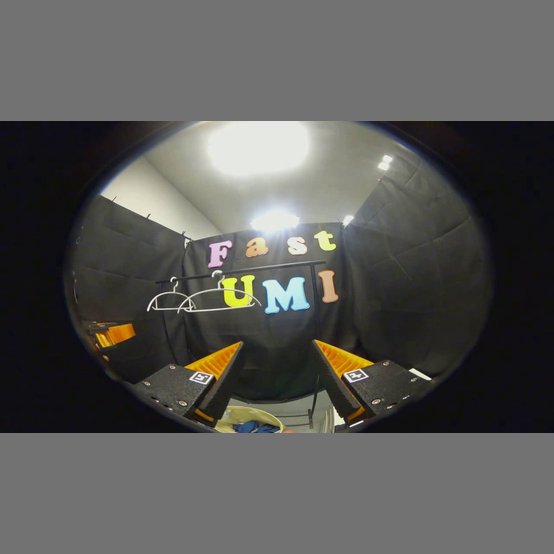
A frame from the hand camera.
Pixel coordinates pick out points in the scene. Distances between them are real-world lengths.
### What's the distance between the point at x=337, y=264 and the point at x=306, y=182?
Roughly 1736 mm.

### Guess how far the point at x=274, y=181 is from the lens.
It's 1696 mm away.

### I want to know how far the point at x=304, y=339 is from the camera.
It's about 982 mm away.

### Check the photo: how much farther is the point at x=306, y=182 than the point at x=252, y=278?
by 515 mm

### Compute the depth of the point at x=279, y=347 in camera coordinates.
I'd say 949 mm.

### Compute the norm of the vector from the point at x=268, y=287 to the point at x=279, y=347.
Somewhere around 557 mm.

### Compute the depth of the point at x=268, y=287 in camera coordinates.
1119 mm, roughly.

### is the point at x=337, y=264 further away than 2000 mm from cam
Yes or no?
no

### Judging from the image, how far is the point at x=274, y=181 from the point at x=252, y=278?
About 1858 mm.

